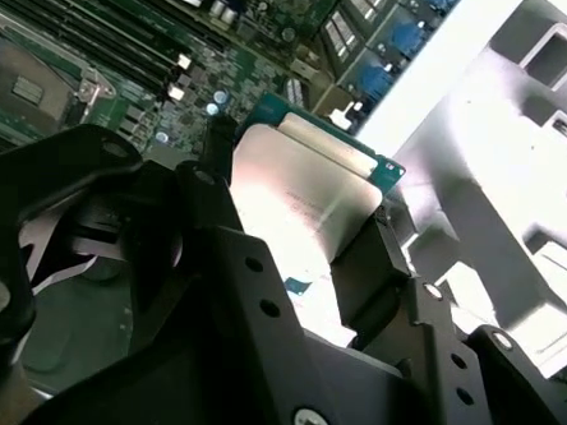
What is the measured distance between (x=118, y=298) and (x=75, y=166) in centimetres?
28.5

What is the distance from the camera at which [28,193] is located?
3.29 inches

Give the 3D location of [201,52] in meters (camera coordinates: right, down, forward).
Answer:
(-0.052, -0.101, 0.317)

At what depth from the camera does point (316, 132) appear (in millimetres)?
149

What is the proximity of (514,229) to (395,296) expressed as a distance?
0.32 m

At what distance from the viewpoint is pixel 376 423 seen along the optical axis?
0.260 ft

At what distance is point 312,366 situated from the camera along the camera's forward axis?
2.90 inches

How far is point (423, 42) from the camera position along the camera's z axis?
17.6 cm

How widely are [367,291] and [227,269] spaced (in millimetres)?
61

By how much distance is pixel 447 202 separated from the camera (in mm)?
394

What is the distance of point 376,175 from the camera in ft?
0.51

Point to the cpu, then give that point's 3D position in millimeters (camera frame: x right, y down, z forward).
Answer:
[302,195], at (5, -5, 148)

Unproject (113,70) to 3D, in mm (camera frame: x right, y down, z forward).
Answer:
(-110, -92, 320)

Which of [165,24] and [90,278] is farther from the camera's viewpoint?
[90,278]

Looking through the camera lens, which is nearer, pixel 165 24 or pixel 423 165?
pixel 165 24

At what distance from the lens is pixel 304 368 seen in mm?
72

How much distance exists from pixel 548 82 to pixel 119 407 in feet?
1.07

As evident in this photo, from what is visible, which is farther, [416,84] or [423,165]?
[423,165]
